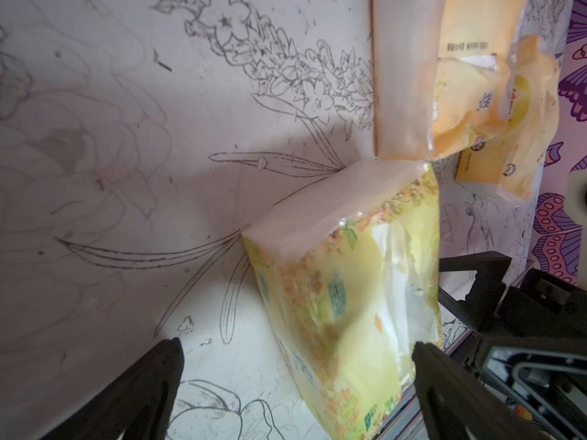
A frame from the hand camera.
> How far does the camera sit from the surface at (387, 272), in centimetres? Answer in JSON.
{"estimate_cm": 10.9}
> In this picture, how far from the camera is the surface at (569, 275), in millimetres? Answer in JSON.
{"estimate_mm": 464}
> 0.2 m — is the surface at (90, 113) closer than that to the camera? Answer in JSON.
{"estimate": true}
